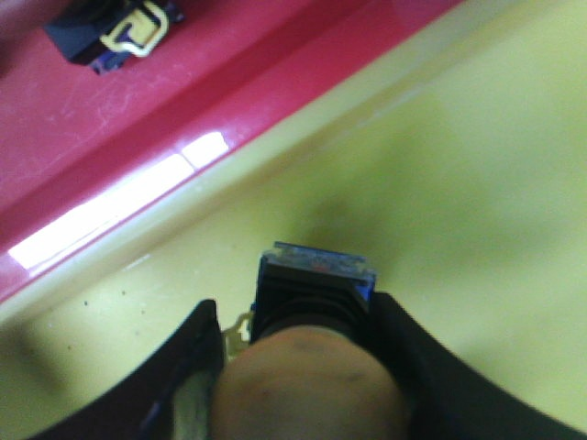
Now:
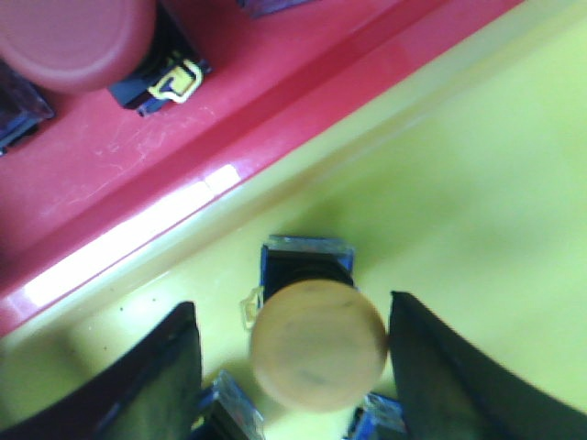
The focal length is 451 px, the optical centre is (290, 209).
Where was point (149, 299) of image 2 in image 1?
[118, 292]
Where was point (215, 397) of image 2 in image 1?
hidden
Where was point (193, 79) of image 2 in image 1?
[156, 26]
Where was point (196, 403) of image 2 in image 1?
on the gripper
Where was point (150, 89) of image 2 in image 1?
[103, 38]
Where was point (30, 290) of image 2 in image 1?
out of view
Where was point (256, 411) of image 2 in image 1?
hidden
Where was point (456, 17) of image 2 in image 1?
out of view
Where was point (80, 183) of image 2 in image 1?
[29, 156]
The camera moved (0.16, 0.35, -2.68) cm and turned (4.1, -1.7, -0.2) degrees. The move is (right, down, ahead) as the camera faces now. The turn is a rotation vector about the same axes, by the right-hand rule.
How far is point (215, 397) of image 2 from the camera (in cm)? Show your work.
Match in image 1: hidden, so can't triangulate
Depth ≈ 18.3 cm
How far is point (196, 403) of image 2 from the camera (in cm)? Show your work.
Match in image 1: it moves with the camera, so can't triangulate
Depth ≈ 10.5 cm
